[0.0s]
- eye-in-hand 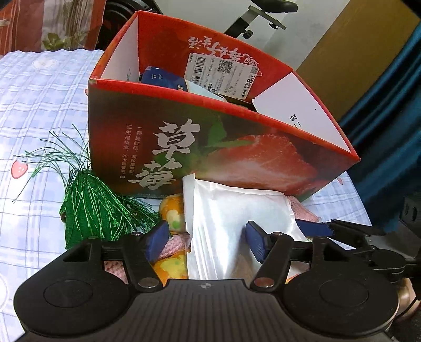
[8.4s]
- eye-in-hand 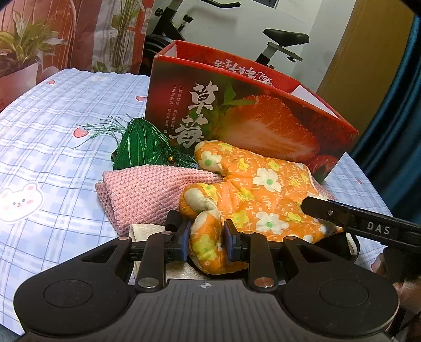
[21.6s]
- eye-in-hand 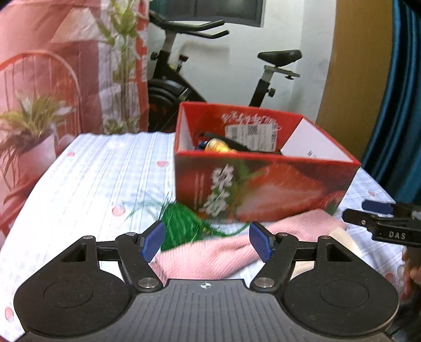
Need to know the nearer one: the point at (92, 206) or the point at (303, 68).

the point at (92, 206)

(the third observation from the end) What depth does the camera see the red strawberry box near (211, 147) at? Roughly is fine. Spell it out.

fourteen centimetres

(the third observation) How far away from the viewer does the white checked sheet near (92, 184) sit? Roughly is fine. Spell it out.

thirty-five centimetres

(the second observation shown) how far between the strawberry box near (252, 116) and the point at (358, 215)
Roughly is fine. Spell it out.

sixteen centimetres

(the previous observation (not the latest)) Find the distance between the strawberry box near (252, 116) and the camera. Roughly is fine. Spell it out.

twenty-two centimetres

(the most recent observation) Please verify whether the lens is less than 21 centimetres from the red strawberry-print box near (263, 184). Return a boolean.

false

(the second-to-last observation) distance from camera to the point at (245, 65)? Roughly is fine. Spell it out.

thirty-seven centimetres

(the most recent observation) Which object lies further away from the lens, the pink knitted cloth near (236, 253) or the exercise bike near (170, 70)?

the exercise bike

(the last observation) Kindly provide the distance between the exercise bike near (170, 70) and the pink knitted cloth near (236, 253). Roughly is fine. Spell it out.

one hundred five centimetres

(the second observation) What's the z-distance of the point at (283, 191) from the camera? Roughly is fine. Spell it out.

twenty-one centimetres

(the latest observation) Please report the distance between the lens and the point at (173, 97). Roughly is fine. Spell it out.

one hundred five centimetres

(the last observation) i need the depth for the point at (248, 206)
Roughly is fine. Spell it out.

twenty-nine centimetres

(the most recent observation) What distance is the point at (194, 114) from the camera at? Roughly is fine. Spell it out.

forty-two centimetres

